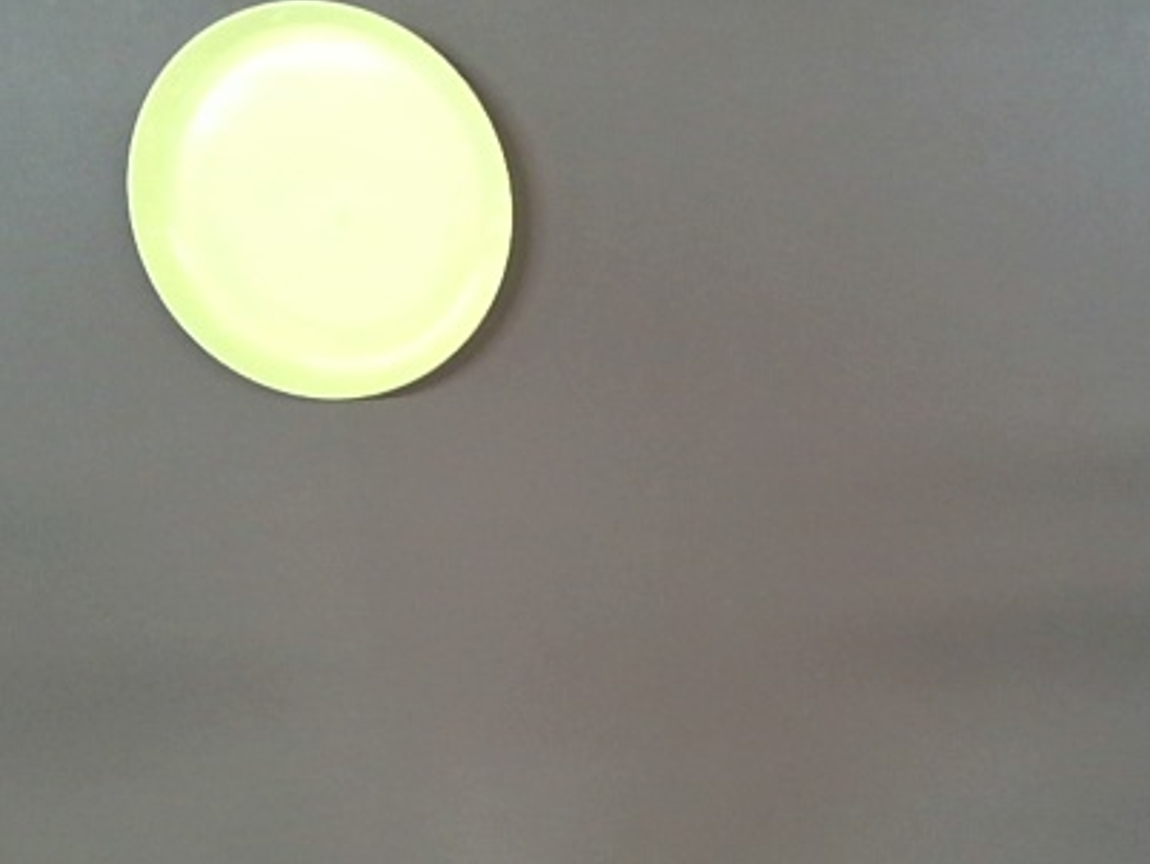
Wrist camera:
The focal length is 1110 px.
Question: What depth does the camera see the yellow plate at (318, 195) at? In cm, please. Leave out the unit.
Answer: 54.8

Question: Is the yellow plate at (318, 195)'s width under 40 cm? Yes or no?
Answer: Yes.

